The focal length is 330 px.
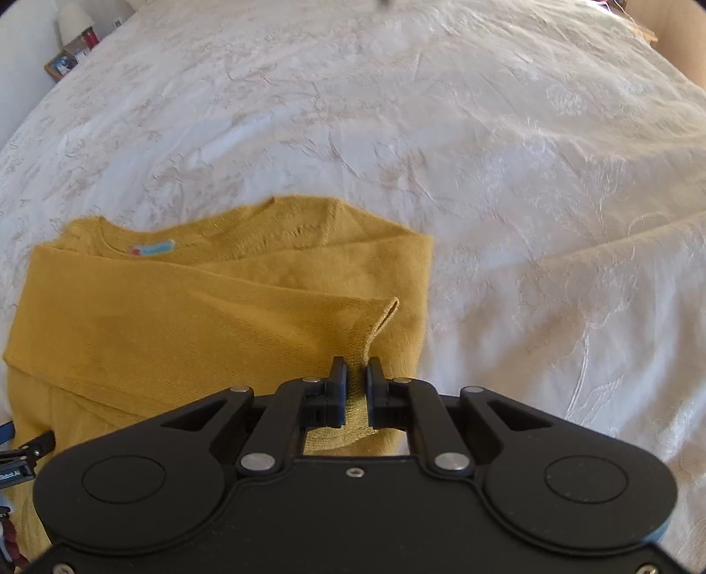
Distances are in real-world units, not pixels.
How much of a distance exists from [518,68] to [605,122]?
120mm

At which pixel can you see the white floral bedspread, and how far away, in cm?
(486,154), 22.2 cm

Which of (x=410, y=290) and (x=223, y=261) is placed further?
(x=223, y=261)

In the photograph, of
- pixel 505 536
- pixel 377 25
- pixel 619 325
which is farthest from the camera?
pixel 377 25

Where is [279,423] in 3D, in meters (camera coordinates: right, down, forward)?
(-0.018, 0.031, 0.070)

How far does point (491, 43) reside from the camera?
0.319m

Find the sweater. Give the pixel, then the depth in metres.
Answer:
(176,317), 0.173 metres

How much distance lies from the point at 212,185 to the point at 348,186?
11.3 centimetres

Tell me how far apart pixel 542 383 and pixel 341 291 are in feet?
0.406

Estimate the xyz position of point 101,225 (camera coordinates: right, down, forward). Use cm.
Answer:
(-24.6, -6.1, 24.3)

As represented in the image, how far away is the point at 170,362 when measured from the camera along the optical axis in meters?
0.158

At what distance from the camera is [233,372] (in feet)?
0.493

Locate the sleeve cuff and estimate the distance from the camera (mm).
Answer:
[360,354], 133 mm

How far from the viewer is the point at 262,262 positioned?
0.656 ft

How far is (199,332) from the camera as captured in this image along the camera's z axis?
16.2 centimetres

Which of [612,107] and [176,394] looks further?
[612,107]

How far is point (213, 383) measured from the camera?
0.489 ft

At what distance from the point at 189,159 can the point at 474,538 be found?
1.056ft

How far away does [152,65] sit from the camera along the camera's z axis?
0.430m

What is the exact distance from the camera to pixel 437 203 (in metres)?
0.210
